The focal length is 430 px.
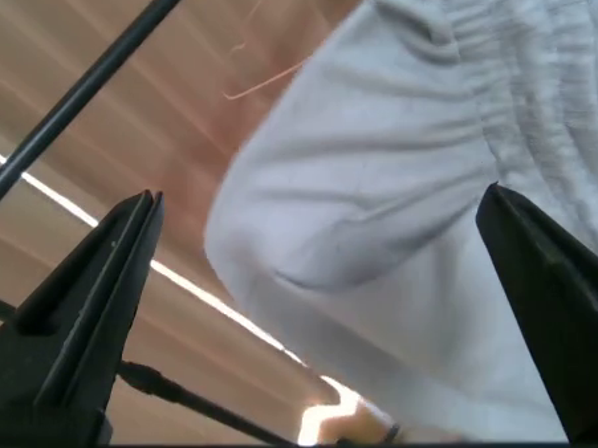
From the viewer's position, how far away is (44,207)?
27.61 inches

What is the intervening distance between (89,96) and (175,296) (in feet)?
1.716

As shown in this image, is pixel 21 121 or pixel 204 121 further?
pixel 204 121

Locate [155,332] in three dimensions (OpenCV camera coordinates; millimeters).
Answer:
(-312, 234, 934)

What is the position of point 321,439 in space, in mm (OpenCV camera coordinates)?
(64, 621, 1252)

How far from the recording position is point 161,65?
0.735 metres

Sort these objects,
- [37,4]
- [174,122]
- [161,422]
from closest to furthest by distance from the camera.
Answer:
[37,4], [174,122], [161,422]

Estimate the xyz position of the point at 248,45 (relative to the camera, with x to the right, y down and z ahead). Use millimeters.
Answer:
(-96, -338, 814)

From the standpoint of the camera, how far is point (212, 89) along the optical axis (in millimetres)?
798

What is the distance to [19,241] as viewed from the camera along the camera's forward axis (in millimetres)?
724

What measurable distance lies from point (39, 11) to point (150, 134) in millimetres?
239

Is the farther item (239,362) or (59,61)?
(239,362)

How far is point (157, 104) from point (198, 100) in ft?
0.249

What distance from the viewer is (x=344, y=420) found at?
4.092 feet

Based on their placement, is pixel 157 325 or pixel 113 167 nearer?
pixel 113 167

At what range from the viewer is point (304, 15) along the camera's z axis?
0.859m

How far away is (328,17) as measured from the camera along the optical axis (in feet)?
2.910

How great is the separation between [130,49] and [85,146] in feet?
1.028

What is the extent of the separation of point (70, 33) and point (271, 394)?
96.9cm

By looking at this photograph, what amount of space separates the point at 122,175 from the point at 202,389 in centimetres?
56.7

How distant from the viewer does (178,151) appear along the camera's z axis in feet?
2.606

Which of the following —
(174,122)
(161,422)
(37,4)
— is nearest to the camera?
(37,4)

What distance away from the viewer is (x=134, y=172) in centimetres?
76.8
